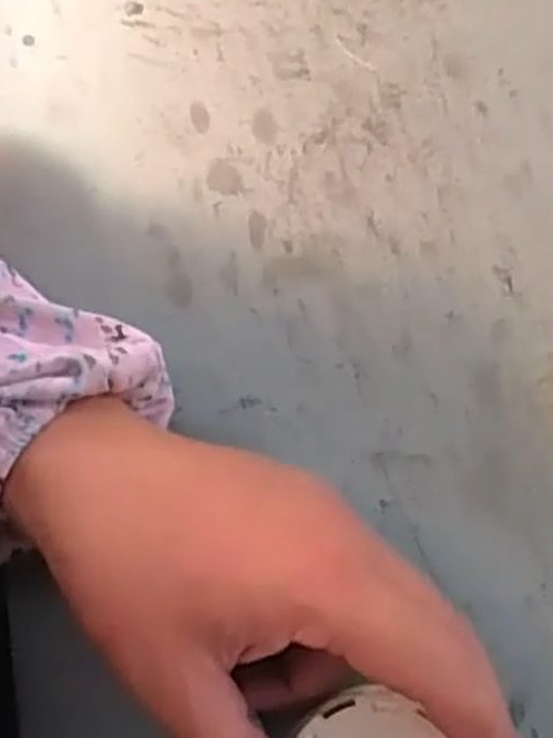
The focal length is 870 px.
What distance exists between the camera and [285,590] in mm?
240

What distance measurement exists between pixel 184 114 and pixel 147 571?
0.21 m

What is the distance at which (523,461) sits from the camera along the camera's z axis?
12.60 inches

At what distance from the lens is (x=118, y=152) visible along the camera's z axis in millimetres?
361

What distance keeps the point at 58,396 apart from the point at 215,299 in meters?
0.10

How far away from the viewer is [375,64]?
375 mm

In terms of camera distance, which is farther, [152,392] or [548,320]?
[548,320]

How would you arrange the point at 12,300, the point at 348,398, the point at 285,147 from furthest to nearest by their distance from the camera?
the point at 285,147
the point at 348,398
the point at 12,300

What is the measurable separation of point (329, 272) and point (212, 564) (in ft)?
0.47

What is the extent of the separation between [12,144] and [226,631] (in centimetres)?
22.6

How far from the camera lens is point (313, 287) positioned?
0.34 meters

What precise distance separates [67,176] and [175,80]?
0.07 meters

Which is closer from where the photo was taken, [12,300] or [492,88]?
[12,300]

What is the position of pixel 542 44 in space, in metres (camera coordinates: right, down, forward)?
(0.119, -0.146, 0.377)

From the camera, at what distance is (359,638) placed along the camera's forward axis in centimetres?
24.2

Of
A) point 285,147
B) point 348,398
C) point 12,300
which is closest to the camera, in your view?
point 12,300

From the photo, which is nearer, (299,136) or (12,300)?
(12,300)

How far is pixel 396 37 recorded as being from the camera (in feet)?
1.24

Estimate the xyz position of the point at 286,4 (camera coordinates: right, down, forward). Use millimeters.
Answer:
(5, -167, 386)

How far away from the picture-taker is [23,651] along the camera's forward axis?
30.3 cm

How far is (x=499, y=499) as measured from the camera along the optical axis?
318mm

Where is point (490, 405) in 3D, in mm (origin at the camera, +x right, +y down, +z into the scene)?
(80, 13, 327)

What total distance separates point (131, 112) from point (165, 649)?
22.6cm
